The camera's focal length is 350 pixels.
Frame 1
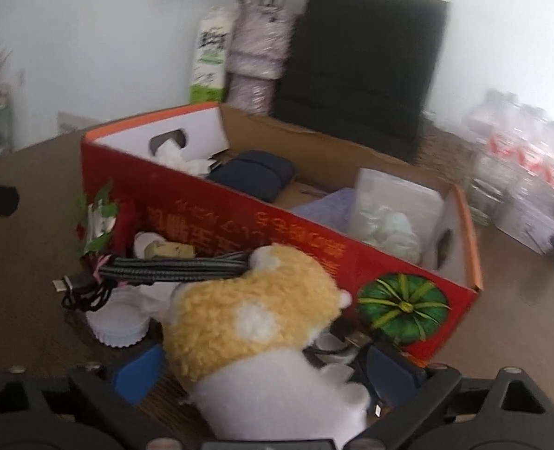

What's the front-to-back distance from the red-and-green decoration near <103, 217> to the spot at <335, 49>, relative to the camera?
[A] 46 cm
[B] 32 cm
B
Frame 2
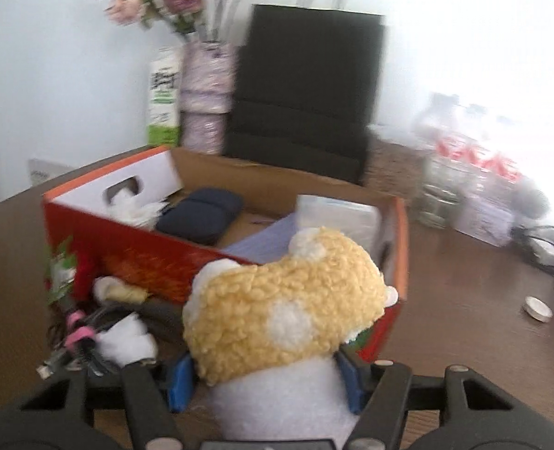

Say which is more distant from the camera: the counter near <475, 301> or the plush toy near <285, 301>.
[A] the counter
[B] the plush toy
A
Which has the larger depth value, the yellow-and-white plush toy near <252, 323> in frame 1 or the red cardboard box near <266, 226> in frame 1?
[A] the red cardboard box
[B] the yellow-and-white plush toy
A
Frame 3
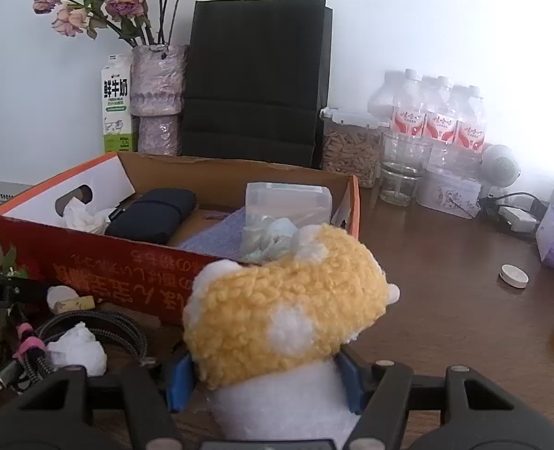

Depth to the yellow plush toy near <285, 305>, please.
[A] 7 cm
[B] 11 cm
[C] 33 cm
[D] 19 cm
B
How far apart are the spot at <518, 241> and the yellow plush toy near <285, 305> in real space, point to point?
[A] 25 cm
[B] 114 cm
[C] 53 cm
C
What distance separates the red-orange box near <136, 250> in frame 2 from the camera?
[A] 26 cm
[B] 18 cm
A
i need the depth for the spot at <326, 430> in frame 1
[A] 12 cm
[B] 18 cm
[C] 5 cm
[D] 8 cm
A
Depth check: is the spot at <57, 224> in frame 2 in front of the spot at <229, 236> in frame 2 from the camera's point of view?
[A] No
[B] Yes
B
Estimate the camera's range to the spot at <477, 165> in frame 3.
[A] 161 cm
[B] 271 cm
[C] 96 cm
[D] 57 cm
D
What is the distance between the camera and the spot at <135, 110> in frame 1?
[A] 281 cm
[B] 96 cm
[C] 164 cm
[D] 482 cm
B
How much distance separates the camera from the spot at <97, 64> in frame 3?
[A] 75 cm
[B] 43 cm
A
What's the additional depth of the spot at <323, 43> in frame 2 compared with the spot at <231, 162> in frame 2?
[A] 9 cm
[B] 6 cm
A
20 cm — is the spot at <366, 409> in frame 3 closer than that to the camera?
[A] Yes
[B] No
A
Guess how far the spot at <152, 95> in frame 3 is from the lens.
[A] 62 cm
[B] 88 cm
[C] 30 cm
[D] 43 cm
A
